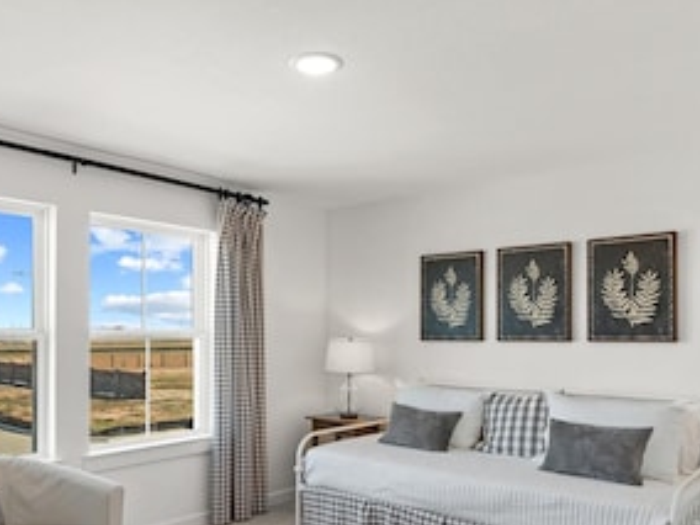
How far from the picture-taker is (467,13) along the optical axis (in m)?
2.35

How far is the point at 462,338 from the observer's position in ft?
15.8

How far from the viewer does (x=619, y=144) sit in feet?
12.8

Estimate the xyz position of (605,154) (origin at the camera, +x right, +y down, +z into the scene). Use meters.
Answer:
(1.47, -0.61, 4.11)

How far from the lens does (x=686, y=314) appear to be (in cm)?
393

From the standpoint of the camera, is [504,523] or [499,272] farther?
[499,272]

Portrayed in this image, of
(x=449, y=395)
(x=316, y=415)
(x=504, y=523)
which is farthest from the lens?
(x=316, y=415)

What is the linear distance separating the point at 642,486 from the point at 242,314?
2.72m

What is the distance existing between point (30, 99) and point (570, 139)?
2.72 meters

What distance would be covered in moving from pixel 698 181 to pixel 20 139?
3.74m

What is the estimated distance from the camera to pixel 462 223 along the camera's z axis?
4.92m

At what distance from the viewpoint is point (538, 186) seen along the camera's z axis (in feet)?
15.0

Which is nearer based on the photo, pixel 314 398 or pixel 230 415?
pixel 230 415

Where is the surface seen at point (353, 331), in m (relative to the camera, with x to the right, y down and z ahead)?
(0.02, 0.58, 5.43)

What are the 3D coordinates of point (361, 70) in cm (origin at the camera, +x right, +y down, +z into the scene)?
(4, -75, 281)

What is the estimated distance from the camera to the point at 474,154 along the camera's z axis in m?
4.07

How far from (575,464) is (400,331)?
77.0 inches

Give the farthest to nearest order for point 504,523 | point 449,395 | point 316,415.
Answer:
point 316,415 → point 449,395 → point 504,523

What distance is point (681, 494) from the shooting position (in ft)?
9.54

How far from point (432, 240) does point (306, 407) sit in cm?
165

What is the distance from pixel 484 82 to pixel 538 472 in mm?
2007

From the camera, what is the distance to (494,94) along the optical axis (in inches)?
122
